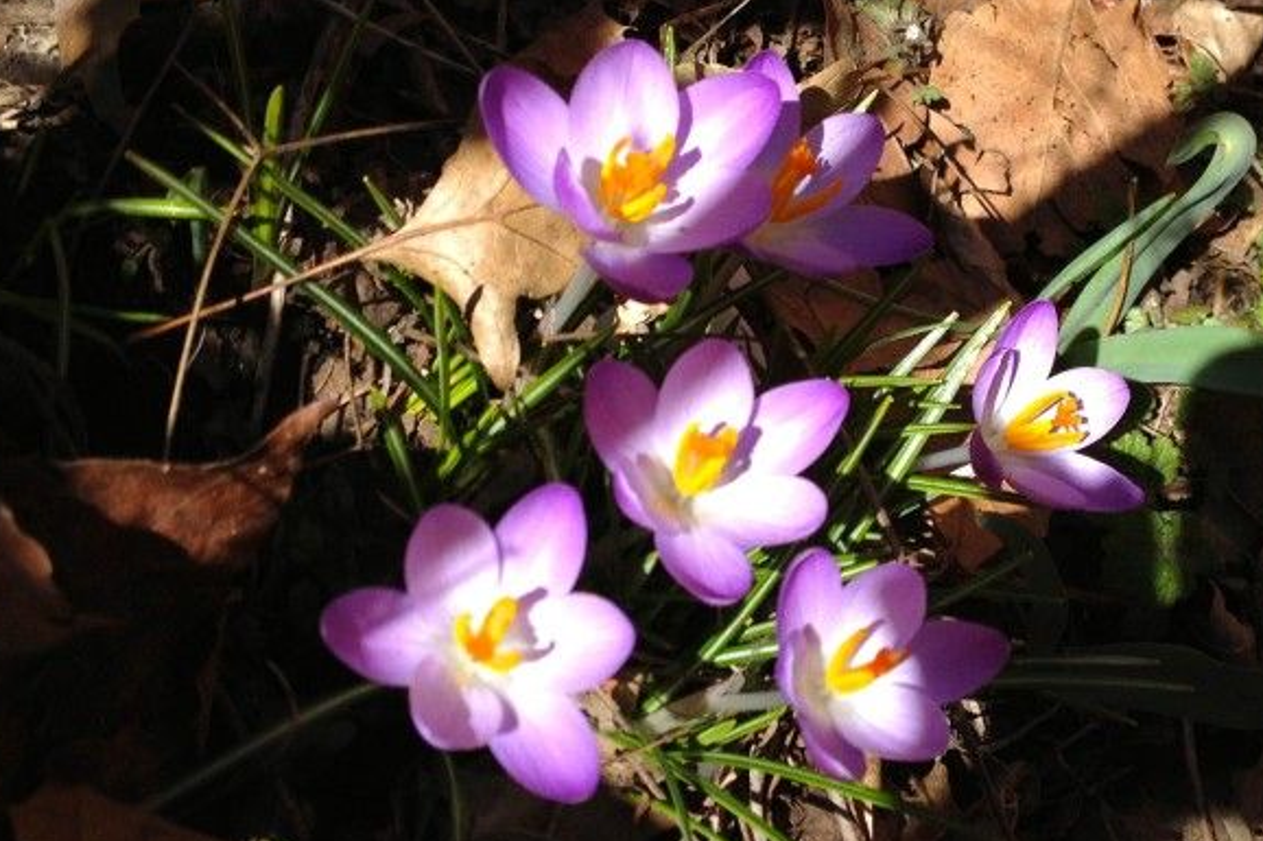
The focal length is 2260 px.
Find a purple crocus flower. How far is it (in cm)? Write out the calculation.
Position in the image: (494, 638)
Edges: (418, 523), (595, 787)
Size in pixels = √((595 - 418)² + (787 - 523)²) = 318 px
Actual size ≈ 4.8 cm
Depth = focal length · actual size / size in pixels = 2260 · 4.8 / 318 = 34.1 cm
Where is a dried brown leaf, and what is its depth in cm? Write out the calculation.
Position in the image: (501, 219)
Edges: (492, 381), (571, 18)
Size in pixels = √((571 - 492)² + (381 - 18)²) = 371 px
Actual size ≈ 6.5 cm
Depth = focal length · actual size / size in pixels = 2260 · 6.5 / 371 = 39.6 cm
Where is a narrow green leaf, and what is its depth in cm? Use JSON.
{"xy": [1253, 368], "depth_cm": 41.6}
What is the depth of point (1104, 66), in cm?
52.1
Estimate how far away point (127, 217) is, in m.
0.400
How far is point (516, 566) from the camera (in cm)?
34.4
